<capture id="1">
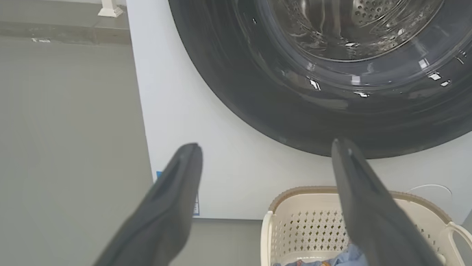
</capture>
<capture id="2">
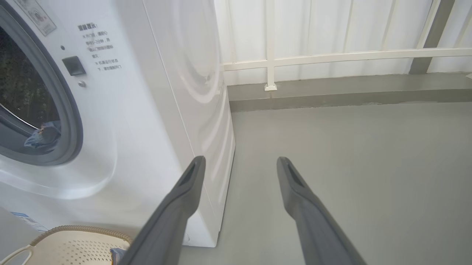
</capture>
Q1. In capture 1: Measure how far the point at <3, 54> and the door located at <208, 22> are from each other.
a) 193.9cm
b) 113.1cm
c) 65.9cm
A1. b

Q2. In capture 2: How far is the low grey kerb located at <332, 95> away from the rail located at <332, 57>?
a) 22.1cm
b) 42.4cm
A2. a

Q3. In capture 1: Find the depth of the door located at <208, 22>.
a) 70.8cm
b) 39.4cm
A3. b

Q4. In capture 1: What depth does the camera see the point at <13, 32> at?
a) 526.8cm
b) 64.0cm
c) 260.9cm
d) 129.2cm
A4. d

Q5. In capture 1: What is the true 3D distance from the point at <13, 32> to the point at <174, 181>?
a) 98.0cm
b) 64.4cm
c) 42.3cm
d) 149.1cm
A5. d

